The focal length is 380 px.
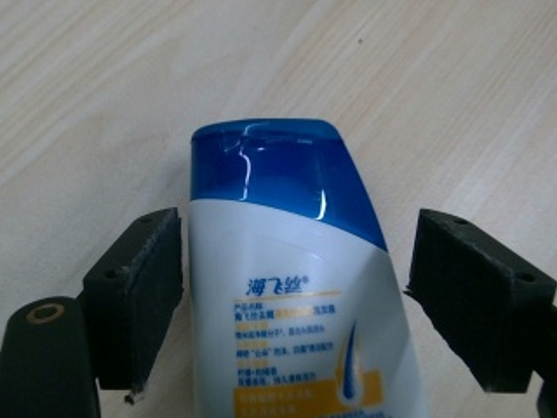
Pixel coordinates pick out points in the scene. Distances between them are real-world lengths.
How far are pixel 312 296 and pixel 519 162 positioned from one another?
0.102 m

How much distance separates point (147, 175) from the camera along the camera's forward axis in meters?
0.125

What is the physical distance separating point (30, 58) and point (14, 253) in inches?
2.68

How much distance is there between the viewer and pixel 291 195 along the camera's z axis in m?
0.092

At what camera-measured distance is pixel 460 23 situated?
0.148m

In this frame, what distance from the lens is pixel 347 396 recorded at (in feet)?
0.279

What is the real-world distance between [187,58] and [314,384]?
113mm

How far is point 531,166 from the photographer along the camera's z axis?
0.140 metres

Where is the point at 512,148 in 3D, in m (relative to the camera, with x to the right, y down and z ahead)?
(0.085, -0.022, 0.140)

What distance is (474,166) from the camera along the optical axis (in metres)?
0.138

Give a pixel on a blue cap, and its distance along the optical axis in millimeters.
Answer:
(277,169), 94 millimeters

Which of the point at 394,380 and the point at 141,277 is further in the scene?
the point at 394,380

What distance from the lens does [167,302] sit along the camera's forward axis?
8.2 cm

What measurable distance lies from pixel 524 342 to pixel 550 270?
8.2 cm

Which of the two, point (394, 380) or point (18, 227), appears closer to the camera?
point (394, 380)

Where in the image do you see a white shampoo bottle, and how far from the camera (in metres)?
(291, 296), 0.087 metres

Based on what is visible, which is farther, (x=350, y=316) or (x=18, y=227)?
(x=18, y=227)

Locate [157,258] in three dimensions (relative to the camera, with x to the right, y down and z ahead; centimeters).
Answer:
(-2.5, 1.0, 7.7)

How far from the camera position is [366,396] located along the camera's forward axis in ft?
0.283
